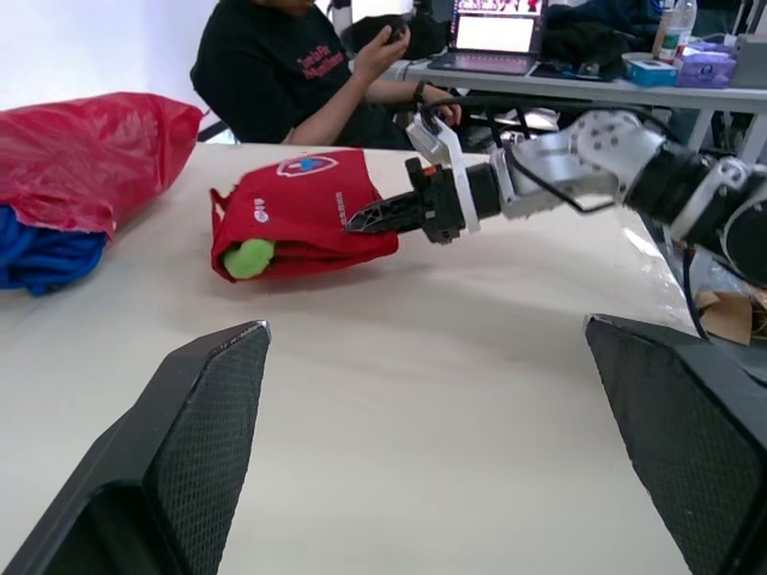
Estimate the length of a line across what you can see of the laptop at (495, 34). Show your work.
Real size ~ 24.1 cm
Endpoints: (451, 31), (540, 38)
Apparent size = sqrt((540 - 451)**2 + (38 - 31)**2) = 89 px
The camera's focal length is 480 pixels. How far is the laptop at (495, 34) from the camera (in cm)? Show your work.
Depth = focal length * real size / apparent size = 480 * 24.1 / 89 = 130.0 cm
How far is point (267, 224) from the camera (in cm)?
40.2
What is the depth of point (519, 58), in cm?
124.9
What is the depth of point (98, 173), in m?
0.467
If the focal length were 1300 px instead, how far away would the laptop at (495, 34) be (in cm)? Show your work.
Depth = focal length * real size / apparent size = 1300 * 24.1 / 89 = 352.0 cm
